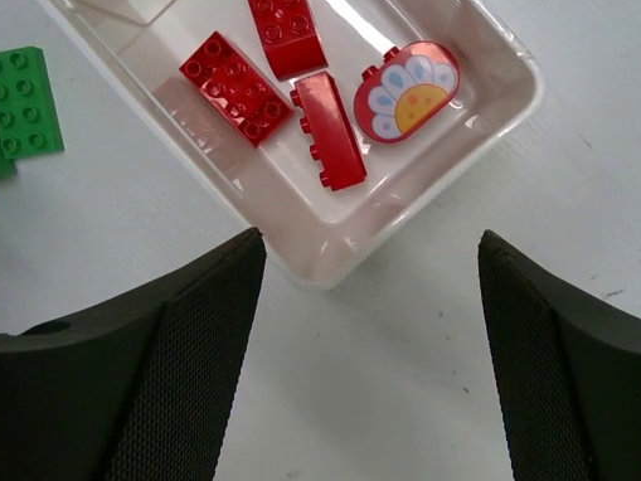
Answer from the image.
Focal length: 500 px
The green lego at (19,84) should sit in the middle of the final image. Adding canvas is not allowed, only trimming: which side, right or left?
Right

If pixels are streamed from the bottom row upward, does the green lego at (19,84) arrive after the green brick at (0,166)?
Yes

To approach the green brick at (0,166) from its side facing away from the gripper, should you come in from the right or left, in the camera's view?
Left

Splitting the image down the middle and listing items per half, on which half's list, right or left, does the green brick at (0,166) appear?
Left

